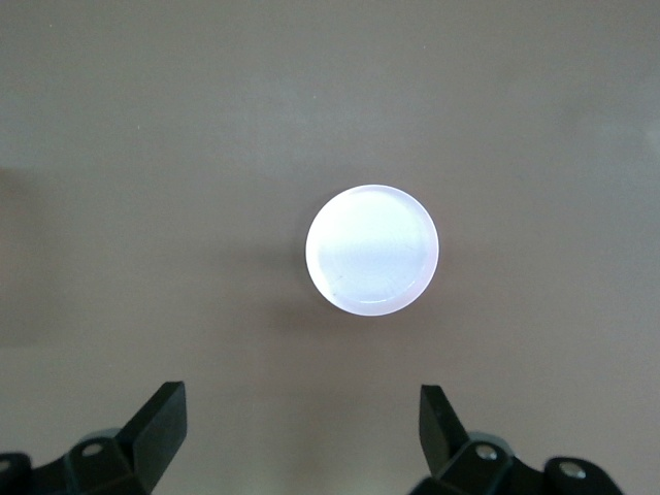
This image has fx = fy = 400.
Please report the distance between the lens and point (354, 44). 527 mm
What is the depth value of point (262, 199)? 557 mm
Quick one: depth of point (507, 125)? 548 mm
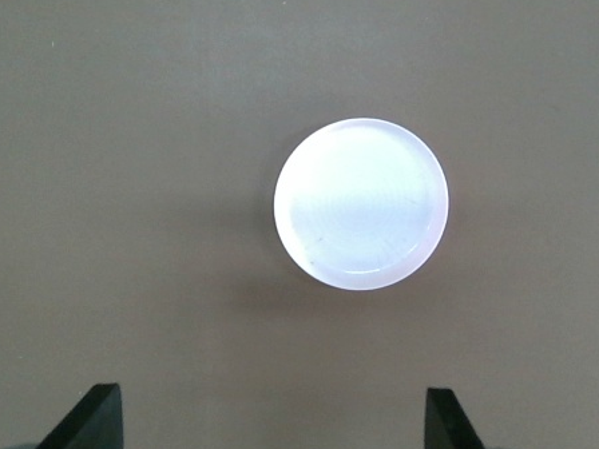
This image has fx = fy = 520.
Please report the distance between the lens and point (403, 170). 551 mm
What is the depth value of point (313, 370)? 602 mm
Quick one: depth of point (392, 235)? 565 mm
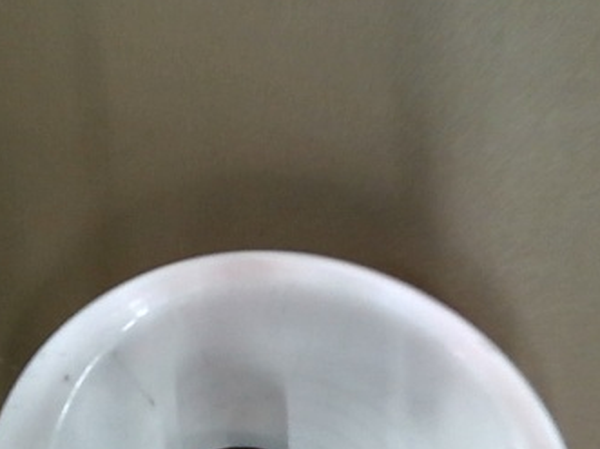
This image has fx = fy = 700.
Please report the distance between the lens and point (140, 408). 222 mm
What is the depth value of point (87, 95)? 219 mm
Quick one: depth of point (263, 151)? 213 mm
